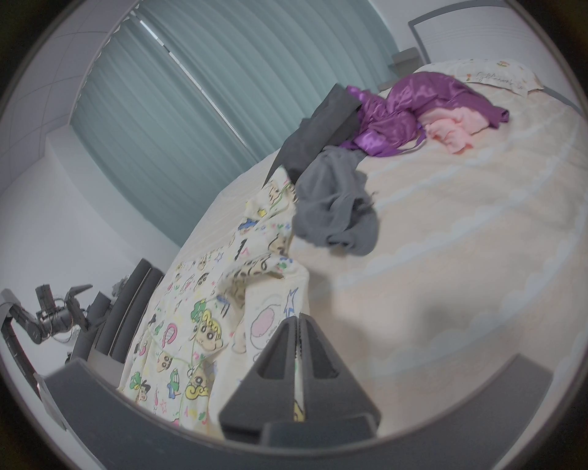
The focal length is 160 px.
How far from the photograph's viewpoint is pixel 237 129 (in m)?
1.156

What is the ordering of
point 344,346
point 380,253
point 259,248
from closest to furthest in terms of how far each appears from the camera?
point 344,346 → point 380,253 → point 259,248

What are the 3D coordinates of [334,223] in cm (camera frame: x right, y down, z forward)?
(3.9, -1.2, 15.0)

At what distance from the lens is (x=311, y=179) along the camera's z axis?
0.208 metres

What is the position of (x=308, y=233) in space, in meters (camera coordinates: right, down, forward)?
(0.015, -0.002, 0.149)

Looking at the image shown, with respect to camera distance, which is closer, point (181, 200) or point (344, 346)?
point (344, 346)

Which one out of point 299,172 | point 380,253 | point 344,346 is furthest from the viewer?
point 299,172

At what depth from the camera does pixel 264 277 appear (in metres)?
0.141

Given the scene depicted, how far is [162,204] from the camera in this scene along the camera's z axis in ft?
5.189

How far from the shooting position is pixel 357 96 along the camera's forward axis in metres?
0.255

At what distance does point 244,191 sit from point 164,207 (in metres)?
1.686

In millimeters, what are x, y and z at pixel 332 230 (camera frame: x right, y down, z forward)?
(34, -5, 138)

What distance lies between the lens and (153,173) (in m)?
1.334

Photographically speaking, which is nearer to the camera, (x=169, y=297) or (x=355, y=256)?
(x=355, y=256)

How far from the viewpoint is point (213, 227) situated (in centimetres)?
56.3

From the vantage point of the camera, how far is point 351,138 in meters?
0.270

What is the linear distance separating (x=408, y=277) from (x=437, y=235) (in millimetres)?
48

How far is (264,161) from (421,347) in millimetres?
1091

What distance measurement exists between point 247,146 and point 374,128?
1289 millimetres

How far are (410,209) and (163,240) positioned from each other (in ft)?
8.342

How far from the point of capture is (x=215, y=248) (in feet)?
1.298

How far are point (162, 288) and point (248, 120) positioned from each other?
1.330 metres

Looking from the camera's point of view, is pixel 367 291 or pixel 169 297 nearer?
pixel 367 291
